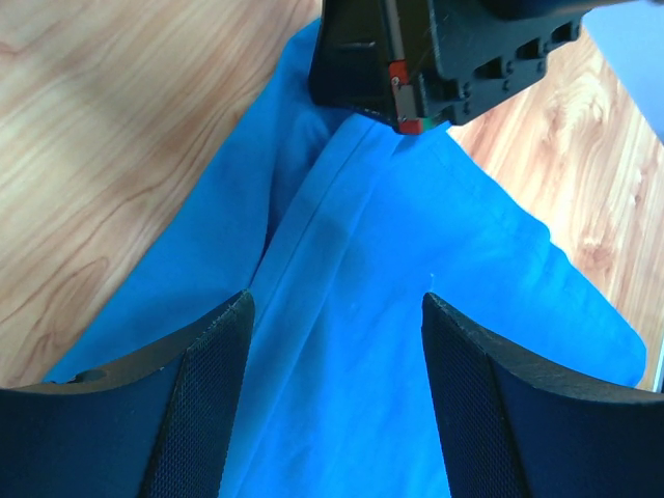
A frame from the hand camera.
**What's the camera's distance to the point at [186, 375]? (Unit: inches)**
approx. 3.4 inches

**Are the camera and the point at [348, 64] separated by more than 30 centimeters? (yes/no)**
no

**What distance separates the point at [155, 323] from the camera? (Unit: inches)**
approx. 5.8 inches

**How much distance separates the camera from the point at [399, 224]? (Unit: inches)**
approx. 8.2 inches

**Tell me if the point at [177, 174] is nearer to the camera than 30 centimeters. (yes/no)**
yes

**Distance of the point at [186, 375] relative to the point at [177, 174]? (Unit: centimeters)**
approx. 9.7 centimeters

